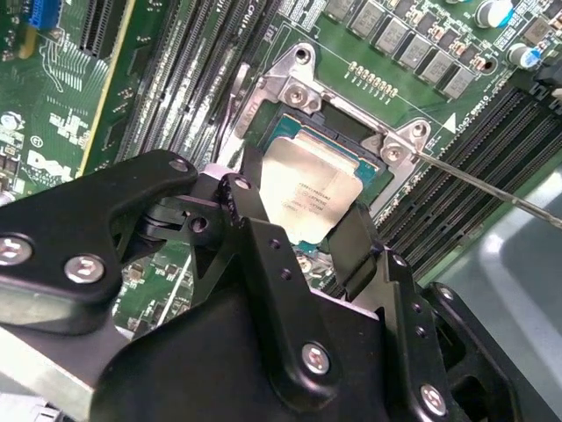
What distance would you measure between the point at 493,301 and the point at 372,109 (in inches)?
3.93

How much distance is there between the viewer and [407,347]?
0.254ft

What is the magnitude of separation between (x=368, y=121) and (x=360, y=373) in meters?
0.10

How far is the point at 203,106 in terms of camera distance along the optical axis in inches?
5.51

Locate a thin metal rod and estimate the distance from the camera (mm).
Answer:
[474,180], 149 mm

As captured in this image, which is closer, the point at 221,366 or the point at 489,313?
the point at 221,366

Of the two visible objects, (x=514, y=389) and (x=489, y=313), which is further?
(x=489, y=313)

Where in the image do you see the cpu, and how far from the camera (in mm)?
(303, 180), 142 mm

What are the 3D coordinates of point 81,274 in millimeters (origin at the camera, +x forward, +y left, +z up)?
(58, 34, -11)

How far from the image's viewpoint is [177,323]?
6.5cm

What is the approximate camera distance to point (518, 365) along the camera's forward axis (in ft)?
0.43

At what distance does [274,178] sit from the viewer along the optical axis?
14.2cm

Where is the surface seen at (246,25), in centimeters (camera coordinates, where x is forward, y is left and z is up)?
(12.4, 1.2, 6.6)

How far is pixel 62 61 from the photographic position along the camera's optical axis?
0.437ft

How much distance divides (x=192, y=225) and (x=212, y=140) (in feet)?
0.18

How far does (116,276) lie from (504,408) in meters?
0.09

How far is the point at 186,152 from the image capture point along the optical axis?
0.15m

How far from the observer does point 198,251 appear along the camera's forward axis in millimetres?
108

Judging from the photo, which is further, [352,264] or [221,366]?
[352,264]
